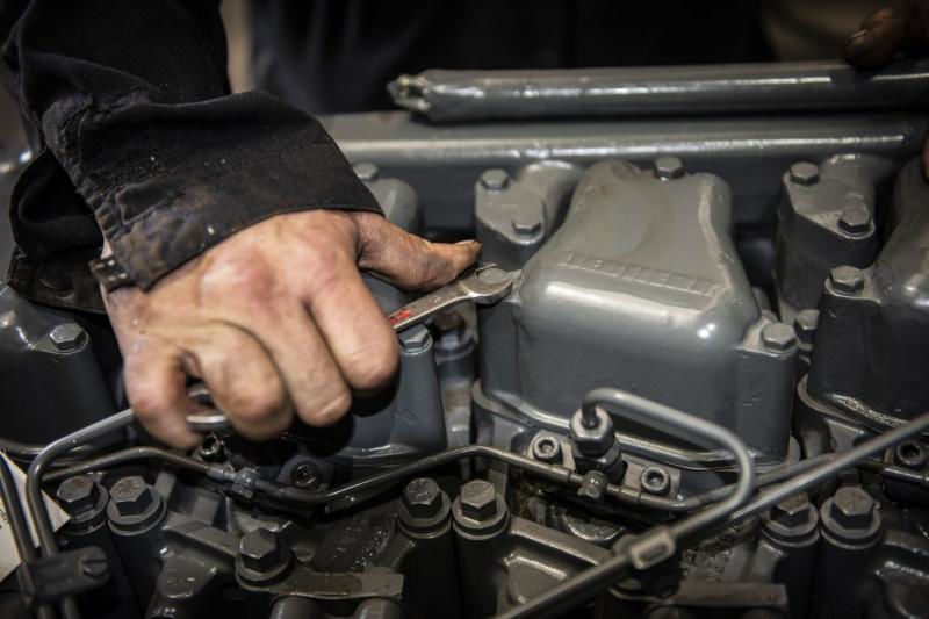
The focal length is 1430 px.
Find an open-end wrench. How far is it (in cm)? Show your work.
Pixel: (401, 319)
Endpoints: (187, 419), (515, 273)
Apparent size = √((515 − 187)² + (419 − 273)²) = 359 px
Physical size ≈ 16.1 cm
Distance = focal length × physical size ÷ apparent size = 1430 × 16.1 ÷ 359 = 64.1 cm
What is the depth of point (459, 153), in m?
0.752
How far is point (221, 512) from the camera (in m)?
0.691
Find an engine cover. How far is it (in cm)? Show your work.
Pixel: (641, 316)
Endpoints: (520, 279), (792, 365)
Apparent size = √((792 − 520)² + (365 − 279)²) = 285 px
Physical size ≈ 12.5 cm
Distance = focal length × physical size ÷ apparent size = 1430 × 12.5 ÷ 285 = 62.7 cm
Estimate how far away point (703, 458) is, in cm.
63.0
